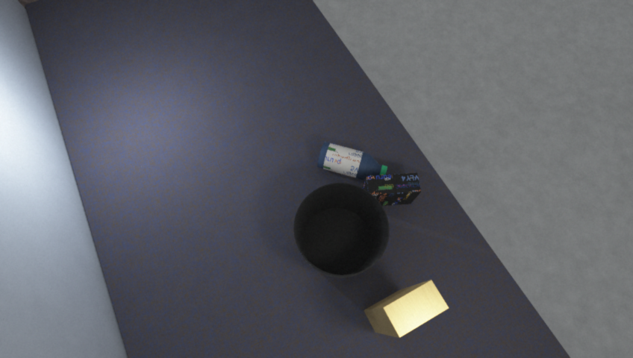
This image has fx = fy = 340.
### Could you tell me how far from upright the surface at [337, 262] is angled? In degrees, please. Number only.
90

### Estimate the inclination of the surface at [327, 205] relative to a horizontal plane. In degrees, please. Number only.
81

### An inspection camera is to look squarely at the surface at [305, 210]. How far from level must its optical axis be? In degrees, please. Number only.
5

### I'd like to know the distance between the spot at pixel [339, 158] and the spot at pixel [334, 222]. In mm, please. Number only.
154

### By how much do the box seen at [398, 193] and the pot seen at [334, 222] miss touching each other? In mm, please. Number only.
14

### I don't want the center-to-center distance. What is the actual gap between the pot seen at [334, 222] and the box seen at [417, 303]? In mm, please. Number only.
65

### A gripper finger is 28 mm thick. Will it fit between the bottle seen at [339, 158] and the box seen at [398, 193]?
No.

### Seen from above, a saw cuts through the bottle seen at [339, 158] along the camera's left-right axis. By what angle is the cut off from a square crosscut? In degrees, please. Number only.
74

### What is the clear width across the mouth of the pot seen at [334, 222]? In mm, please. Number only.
186

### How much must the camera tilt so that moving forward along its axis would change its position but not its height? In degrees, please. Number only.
68

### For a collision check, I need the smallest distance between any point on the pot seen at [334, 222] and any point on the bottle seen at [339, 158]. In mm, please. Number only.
69

